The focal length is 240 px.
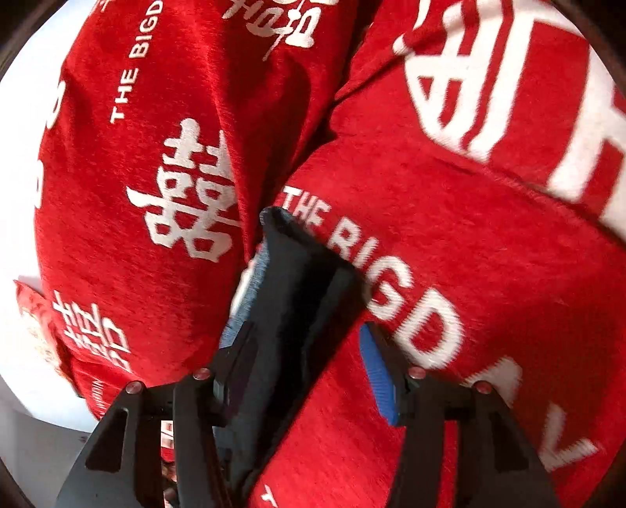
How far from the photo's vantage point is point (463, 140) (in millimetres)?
108

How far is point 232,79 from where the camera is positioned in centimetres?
20.3

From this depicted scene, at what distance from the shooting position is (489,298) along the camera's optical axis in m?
0.080

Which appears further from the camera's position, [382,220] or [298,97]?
[298,97]

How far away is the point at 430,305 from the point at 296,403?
4.91 inches

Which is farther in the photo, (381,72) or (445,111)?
(381,72)

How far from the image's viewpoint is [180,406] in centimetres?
6.0

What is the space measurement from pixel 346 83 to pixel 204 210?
0.240 m

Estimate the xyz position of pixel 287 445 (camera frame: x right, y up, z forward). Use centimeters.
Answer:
(-1.7, -15.3, 16.4)

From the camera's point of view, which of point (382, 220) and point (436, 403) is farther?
point (382, 220)

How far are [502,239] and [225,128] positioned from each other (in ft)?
0.902

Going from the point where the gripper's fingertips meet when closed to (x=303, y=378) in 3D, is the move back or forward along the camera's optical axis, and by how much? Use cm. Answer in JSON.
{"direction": "forward", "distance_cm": 3.2}

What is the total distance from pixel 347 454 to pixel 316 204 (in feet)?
0.675

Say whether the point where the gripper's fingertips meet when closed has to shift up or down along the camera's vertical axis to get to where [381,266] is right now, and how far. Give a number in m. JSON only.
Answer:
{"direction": "up", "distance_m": 0.036}

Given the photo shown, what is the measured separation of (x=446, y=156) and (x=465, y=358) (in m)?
0.118

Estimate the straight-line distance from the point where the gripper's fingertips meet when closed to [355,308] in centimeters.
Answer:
3.3

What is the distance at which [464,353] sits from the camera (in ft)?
0.265

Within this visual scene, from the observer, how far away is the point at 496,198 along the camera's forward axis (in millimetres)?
90

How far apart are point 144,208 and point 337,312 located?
301mm

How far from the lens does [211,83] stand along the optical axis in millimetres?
205

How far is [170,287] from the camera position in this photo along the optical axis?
33.8 cm

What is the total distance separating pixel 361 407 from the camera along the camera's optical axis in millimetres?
118

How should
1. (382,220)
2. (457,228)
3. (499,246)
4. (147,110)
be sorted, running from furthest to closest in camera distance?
(147,110)
(382,220)
(457,228)
(499,246)

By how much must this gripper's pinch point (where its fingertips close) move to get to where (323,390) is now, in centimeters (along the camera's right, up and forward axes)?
(1.0, -4.8, 1.9)

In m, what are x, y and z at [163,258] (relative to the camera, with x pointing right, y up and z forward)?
(-0.213, 0.013, 0.314)

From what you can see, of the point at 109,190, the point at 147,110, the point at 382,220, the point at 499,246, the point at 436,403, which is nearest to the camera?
the point at 436,403

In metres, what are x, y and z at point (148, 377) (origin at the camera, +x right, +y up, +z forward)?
(-0.390, -0.272, 0.452)
